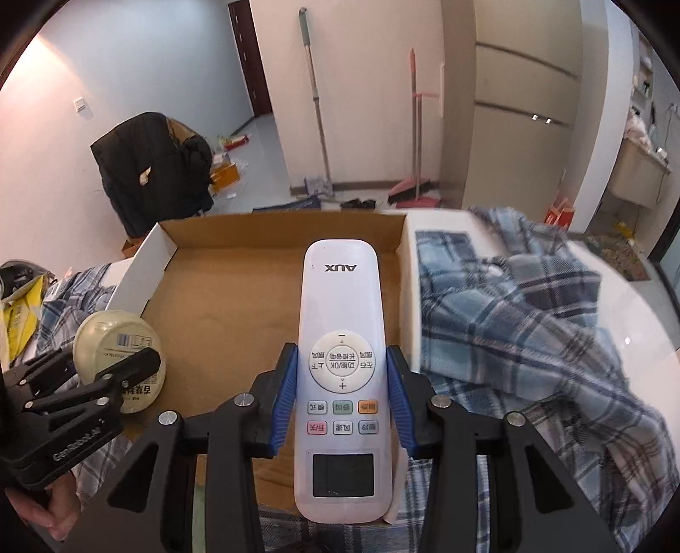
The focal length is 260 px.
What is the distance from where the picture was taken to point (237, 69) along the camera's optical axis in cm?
265.3

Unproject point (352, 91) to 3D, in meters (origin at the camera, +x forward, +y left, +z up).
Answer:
(1.086, -0.071, 0.999)

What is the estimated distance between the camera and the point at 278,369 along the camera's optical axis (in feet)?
0.310

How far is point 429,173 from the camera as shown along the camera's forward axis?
55.53 inches

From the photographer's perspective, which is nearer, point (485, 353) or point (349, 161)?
point (485, 353)

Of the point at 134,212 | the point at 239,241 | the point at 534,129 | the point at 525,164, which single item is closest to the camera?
the point at 239,241

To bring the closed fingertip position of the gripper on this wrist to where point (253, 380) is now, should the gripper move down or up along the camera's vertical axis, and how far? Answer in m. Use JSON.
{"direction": "down", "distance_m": 0.028}

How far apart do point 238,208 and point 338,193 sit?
70.3 cm

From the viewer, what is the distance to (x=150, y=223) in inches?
45.86

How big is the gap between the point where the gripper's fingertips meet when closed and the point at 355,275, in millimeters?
42

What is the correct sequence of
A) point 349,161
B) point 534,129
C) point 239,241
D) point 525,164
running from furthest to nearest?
point 349,161 → point 525,164 → point 534,129 → point 239,241

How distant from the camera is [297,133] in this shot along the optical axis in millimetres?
1311

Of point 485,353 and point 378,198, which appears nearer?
point 485,353

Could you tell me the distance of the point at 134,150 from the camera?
859 mm

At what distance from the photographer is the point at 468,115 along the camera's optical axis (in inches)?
31.61

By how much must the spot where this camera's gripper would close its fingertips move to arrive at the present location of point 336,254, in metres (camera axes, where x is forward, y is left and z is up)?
(0.012, 0.002, 0.053)

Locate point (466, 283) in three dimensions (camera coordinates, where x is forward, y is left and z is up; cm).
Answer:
(17.2, -9.1, 0.0)

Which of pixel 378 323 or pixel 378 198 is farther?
pixel 378 198

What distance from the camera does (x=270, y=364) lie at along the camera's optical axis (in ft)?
0.540

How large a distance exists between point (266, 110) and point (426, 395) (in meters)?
4.415

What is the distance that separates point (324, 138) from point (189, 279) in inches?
53.88

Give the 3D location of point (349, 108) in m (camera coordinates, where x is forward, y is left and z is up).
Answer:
(1.165, -0.059, 0.933)

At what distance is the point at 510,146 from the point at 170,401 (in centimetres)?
124.0

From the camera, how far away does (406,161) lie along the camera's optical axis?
4.547ft

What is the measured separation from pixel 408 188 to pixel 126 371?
1.401 m

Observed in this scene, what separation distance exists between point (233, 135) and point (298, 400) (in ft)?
12.120

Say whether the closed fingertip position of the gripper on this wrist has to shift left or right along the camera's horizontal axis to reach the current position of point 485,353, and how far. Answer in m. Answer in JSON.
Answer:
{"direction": "right", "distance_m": 0.087}
